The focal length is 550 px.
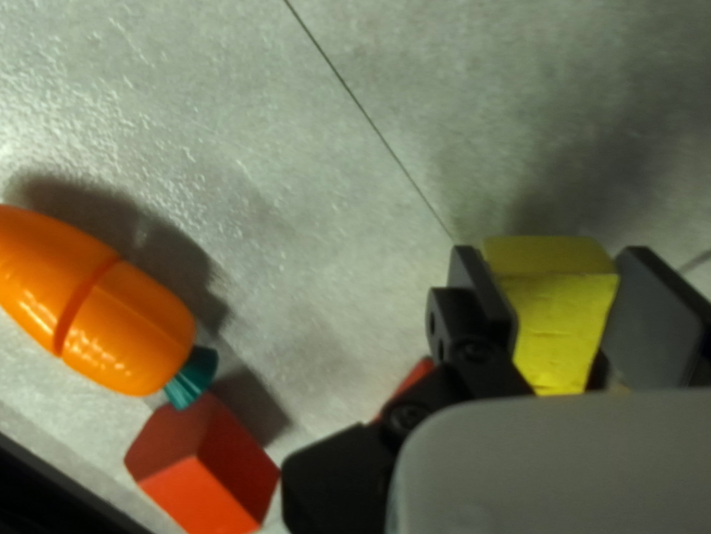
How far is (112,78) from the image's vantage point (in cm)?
14.8

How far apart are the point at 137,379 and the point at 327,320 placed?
6.7cm

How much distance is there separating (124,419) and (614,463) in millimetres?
176

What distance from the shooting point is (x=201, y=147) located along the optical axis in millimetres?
160

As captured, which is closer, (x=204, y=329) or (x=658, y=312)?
(x=658, y=312)

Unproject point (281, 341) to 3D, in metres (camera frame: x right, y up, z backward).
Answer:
(-0.026, -0.026, -0.196)

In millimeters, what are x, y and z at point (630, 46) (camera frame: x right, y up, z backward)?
(80, 64, -169)

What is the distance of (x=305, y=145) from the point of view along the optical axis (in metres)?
0.166

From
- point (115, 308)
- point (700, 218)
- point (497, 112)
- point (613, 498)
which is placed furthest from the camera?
point (700, 218)

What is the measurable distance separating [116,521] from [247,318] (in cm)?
11.1

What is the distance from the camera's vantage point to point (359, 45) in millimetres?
155

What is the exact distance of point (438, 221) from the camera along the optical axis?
0.185 metres

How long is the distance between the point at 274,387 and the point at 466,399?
11.2 cm

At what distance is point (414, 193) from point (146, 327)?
0.091 meters

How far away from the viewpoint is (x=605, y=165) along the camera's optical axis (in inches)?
7.30

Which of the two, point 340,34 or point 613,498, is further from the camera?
point 340,34

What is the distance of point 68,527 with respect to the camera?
0.711 ft

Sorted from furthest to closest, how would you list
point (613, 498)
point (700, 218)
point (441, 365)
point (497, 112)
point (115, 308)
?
point (700, 218), point (497, 112), point (115, 308), point (441, 365), point (613, 498)

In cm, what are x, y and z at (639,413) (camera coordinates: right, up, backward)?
(4.0, -2.1, -8.1)

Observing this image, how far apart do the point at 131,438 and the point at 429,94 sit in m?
0.161

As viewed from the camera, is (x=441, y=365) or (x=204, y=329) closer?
(x=441, y=365)

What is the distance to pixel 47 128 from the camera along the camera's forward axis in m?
0.151

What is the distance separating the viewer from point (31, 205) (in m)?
0.159
